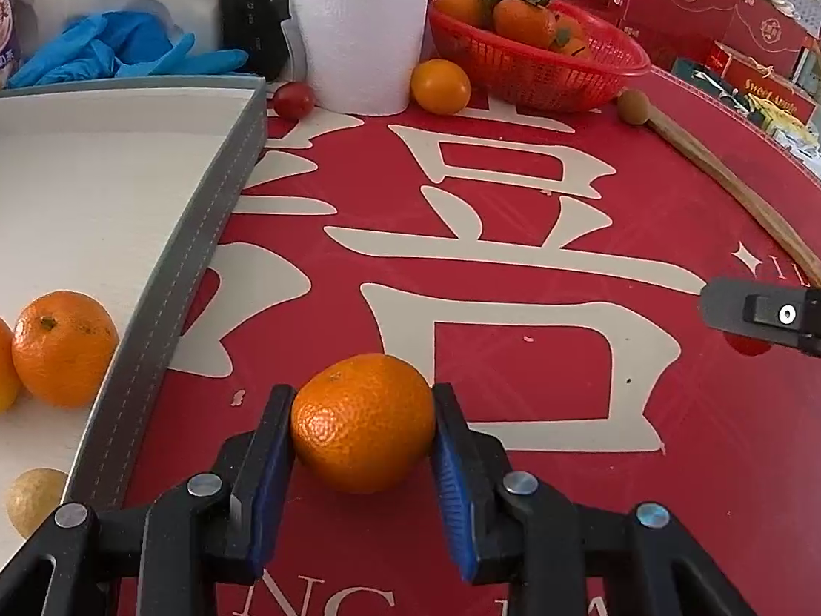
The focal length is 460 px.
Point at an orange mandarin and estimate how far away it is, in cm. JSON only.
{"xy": [364, 421], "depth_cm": 9.4}
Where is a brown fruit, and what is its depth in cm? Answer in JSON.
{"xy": [633, 107], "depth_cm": 25.5}
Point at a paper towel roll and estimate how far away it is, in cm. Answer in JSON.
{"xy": [361, 19], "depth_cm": 20.2}
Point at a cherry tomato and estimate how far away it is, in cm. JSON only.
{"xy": [294, 101], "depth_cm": 22.6}
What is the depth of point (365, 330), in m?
0.154
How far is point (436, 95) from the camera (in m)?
0.230
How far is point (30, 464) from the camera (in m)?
0.110
